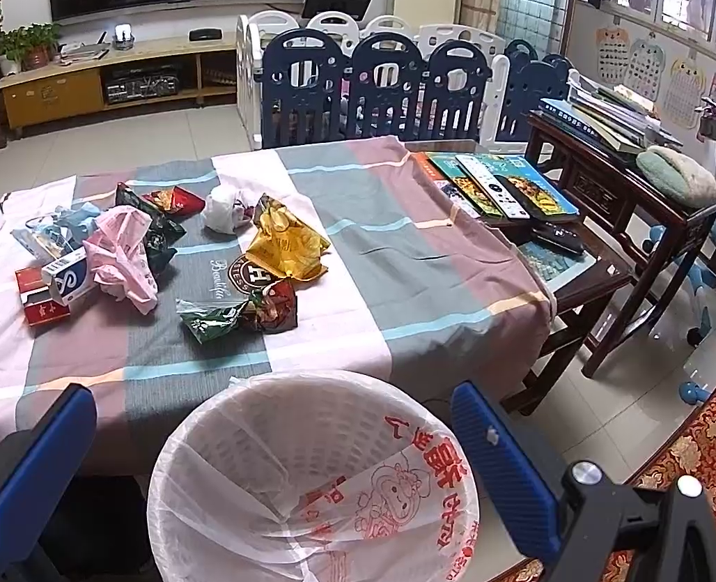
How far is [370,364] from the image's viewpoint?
0.469m

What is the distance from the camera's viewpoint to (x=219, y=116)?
7.227 feet

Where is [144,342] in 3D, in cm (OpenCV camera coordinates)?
(-23.5, 6.1, 43.4)

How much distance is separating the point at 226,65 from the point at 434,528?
2.573 m

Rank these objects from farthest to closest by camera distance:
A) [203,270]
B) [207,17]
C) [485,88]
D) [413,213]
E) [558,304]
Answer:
[207,17]
[485,88]
[413,213]
[558,304]
[203,270]

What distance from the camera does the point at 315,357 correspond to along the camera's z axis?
0.459 m

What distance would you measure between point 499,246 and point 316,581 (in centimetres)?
53.2

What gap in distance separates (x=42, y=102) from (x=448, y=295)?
247.6 centimetres

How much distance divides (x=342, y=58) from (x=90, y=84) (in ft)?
4.787

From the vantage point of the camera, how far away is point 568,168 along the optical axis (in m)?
1.026

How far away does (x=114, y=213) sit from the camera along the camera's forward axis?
17.65 inches

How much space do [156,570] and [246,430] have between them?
0.426 m

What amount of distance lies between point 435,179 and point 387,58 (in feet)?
3.916

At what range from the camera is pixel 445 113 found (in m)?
1.954

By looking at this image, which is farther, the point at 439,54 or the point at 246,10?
the point at 246,10

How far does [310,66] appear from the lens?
1.608 meters

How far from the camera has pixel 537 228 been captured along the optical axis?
701mm

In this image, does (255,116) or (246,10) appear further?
(246,10)

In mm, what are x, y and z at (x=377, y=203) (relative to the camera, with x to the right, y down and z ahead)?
(35, -146, 712)

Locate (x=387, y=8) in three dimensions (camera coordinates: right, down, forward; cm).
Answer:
(29.6, -196.5, 254.9)

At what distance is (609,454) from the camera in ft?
3.000

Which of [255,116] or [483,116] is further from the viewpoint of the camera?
[483,116]

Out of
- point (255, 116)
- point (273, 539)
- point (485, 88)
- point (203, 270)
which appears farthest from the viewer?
point (485, 88)
